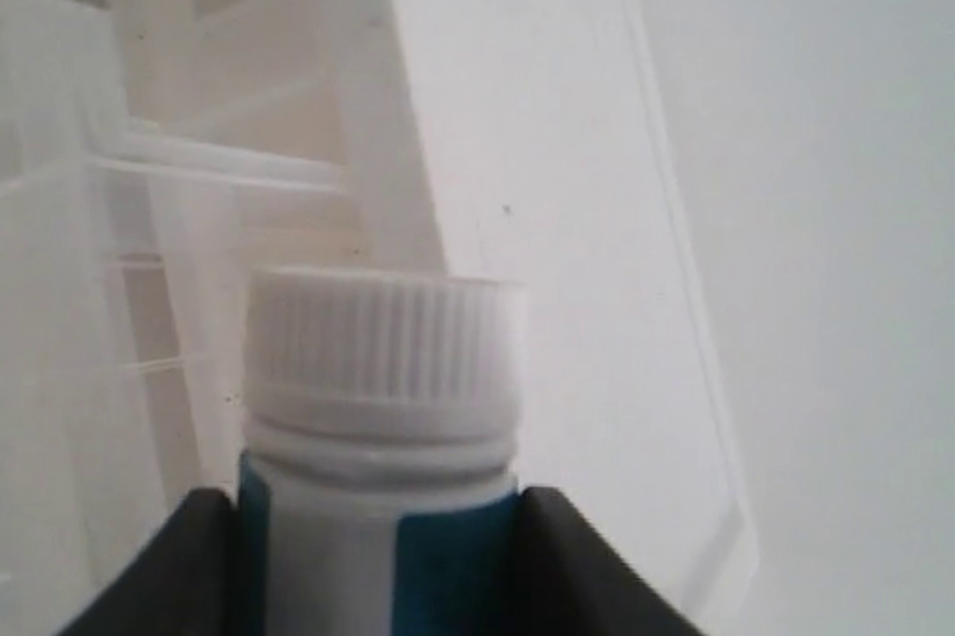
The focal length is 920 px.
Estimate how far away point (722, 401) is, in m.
0.399
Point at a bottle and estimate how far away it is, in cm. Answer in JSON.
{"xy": [375, 506], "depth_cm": 10.1}
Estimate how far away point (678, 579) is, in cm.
28.1
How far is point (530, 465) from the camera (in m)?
0.196
